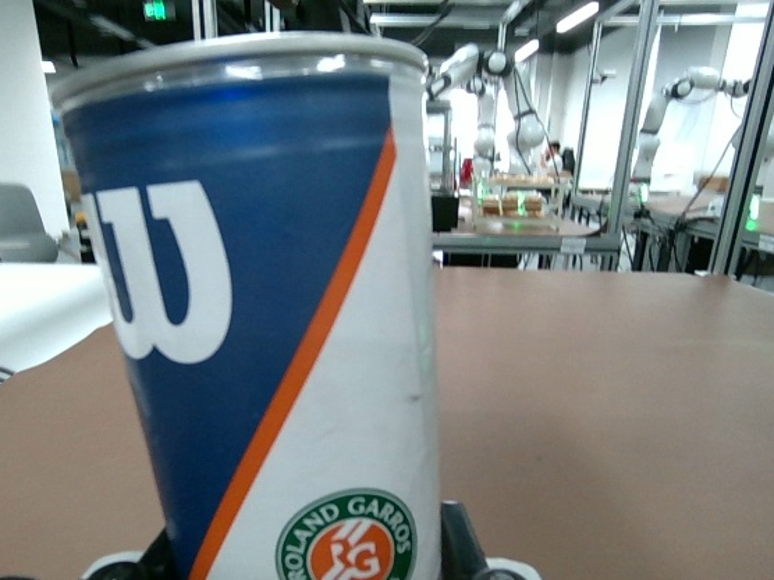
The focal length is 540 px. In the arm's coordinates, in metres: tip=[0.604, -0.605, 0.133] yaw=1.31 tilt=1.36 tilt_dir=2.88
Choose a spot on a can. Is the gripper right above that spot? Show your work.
Can: pixel (270, 320)
Spot straight below the gripper: below the image
Offset right in the image ≈ -0.005 m
Offset up in the image ≈ -0.049 m (measured parallel to the ground, though from here the point appears above the landing spot)
Image right, in the arm's axes = (cos(yaw), sin(yaw)) = (cos(1.31), sin(1.31)) = (0.258, 0.966)
Image up, in the arm's axes = (-sin(yaw), cos(yaw)) = (-0.966, 0.258)
Move = offset right × image right + offset up × image up = -0.005 × (0.258, 0.966) + (-0.049) × (-0.966, 0.258) = (0.046, -0.017) m
Goal = tip + move = (0.604, -0.605) + (0.046, -0.017) = (0.650, -0.622) m
Length of the move = √(0.046² + (-0.017)²) = 0.049 m
Lined up (within 0.02 m)? 0.049 ≥ 0.02, so no
